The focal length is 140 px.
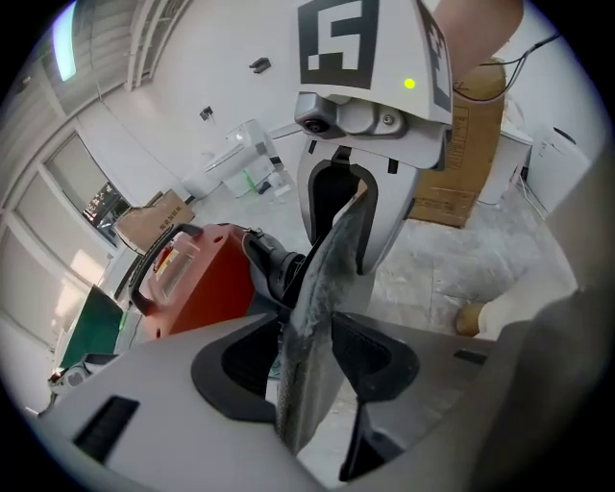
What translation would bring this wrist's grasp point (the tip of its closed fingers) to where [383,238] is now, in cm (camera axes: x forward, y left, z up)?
(0.0, -5.5, 5.7)

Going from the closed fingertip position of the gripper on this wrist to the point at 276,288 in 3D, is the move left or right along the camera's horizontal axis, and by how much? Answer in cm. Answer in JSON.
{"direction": "left", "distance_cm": 4.0}

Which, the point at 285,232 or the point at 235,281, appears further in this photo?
the point at 285,232

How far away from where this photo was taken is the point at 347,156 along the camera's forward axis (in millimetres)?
115

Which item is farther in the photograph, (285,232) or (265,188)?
(265,188)

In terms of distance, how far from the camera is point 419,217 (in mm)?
563

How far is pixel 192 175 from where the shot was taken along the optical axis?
1784 millimetres

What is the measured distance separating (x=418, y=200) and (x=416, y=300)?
39.4 centimetres

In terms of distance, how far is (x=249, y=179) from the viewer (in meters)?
1.260

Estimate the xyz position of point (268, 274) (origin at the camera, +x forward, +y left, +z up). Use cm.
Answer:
(15.3, 4.1, -3.4)

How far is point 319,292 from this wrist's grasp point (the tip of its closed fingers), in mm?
16

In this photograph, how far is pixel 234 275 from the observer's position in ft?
0.467

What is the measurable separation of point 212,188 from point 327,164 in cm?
266.3

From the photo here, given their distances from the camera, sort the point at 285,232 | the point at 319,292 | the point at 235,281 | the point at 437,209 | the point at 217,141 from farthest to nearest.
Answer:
the point at 217,141 > the point at 285,232 > the point at 437,209 > the point at 235,281 > the point at 319,292

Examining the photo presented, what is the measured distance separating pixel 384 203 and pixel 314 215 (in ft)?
0.216

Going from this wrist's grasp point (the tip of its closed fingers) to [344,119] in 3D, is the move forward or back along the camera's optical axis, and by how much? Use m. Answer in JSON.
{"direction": "back", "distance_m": 0.019}

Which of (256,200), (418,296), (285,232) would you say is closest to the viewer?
(418,296)

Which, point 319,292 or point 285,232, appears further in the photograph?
point 285,232

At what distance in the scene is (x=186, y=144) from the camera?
6.402ft

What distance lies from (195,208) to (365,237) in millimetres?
2557

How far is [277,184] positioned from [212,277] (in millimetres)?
1284

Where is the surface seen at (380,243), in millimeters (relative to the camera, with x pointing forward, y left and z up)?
(113, -61, 0)

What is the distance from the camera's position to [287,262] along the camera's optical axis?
0.499 ft

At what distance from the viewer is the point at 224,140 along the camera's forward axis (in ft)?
5.625

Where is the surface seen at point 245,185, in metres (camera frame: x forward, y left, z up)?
(1.380, 0.631, 0.595)

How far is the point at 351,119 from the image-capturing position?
0.089 metres

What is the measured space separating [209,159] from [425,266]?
2.902m
